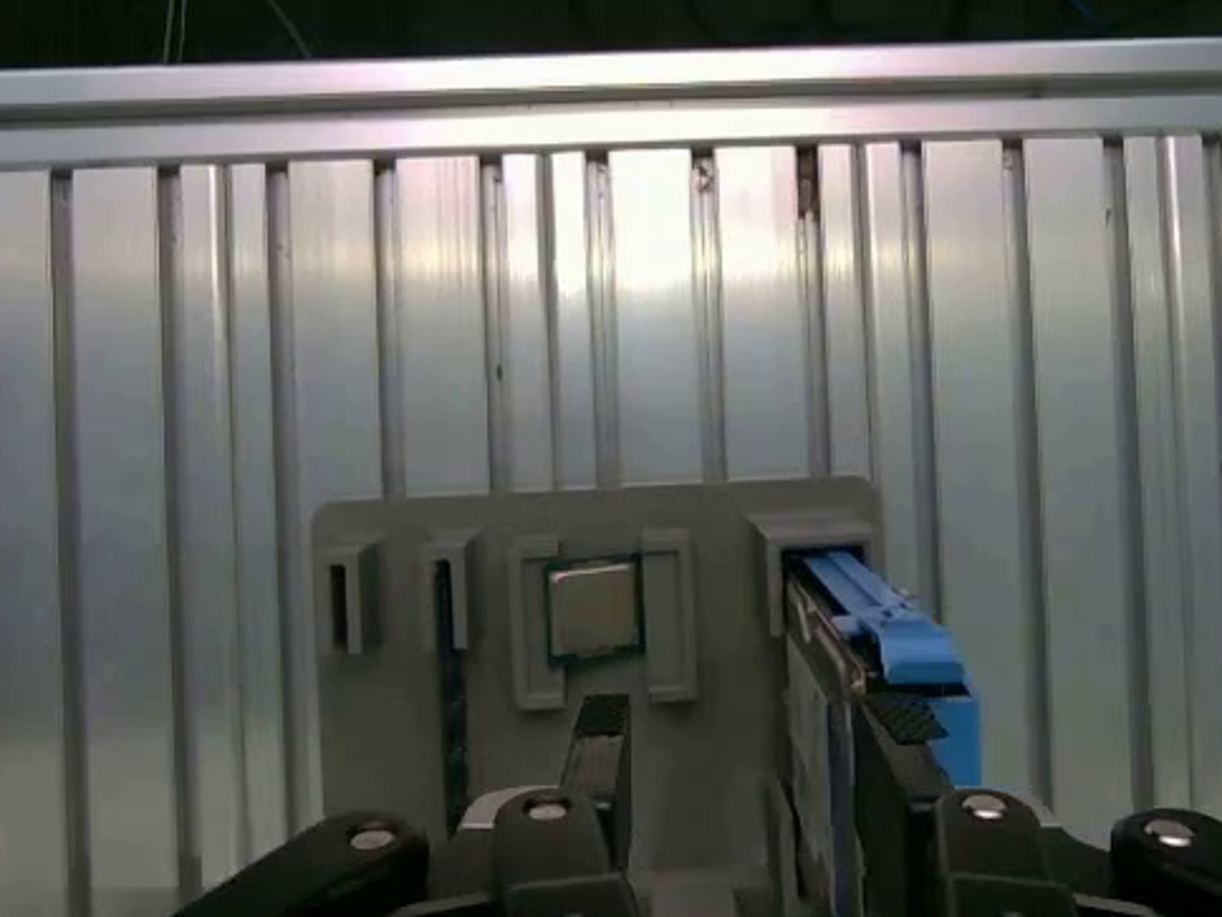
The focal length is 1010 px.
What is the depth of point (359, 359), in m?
0.38
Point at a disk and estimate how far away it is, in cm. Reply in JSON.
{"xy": [879, 630], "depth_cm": 22.9}
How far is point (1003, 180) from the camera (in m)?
0.39
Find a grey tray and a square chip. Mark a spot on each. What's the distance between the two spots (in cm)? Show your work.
Grey tray: pixel (642, 506), depth ≈ 36.8 cm
Square chip: pixel (594, 610), depth ≈ 35.8 cm
Difference in the image plane ≈ 3.9 cm
Depth difference = 36.8 - 35.8 = 1.0 cm
Total distance = sqrt(difference in the image plane^2 + depth difference^2) = sqrt(3.9^2 + 1.0^2) = 4.0 cm
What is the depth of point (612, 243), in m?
0.38
